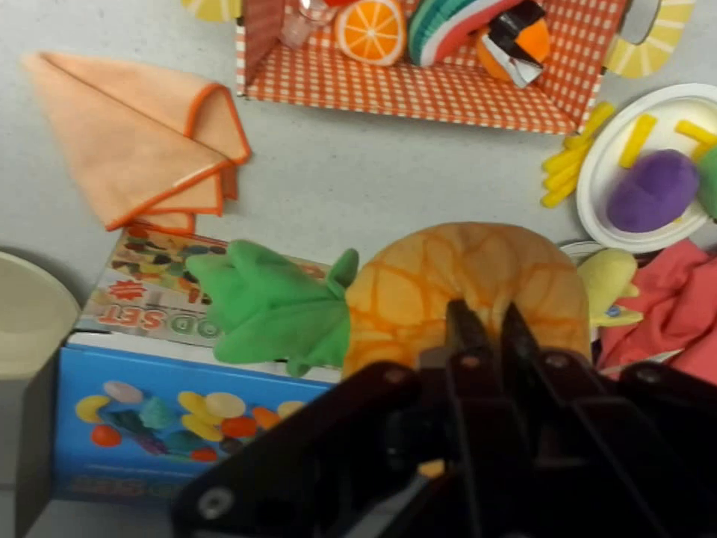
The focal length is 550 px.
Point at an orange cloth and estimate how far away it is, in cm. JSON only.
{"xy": [143, 118], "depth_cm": 44.9}
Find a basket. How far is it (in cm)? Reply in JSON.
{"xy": [309, 77], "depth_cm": 40.2}
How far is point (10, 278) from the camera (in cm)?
52.3
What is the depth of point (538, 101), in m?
0.441
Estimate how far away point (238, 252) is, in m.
0.215
